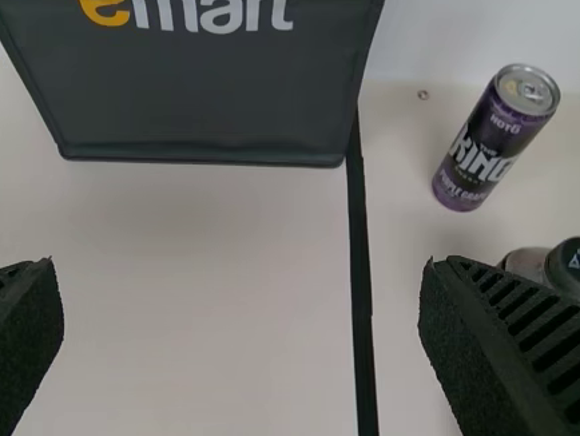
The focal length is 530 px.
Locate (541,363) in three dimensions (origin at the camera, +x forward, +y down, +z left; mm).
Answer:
(80, 22, -39)

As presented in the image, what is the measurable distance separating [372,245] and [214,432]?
0.227m

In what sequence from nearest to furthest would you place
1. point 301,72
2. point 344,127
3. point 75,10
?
point 75,10 → point 301,72 → point 344,127

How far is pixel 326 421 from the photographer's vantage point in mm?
431

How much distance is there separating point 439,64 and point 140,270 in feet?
1.324

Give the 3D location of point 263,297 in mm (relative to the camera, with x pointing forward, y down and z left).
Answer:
(481, 73, 24)

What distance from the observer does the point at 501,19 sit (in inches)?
22.01

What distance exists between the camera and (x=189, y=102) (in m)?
0.462

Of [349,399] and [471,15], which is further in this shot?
[471,15]

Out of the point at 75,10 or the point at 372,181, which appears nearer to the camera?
the point at 75,10

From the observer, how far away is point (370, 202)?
543mm

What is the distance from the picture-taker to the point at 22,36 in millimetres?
396

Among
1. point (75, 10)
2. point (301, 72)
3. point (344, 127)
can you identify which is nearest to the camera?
point (75, 10)

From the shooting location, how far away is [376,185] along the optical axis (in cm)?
55.4

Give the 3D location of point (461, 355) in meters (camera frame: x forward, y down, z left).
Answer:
(0.092, 0.024, -0.030)

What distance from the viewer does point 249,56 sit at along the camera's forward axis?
0.416m

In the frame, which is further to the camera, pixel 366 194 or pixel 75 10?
pixel 366 194

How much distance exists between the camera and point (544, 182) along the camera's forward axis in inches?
22.70

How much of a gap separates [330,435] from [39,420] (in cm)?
23.7

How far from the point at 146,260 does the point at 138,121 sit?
129 millimetres

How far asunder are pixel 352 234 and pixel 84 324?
262 mm

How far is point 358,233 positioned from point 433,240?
0.076 metres

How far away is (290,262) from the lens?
50.0 cm
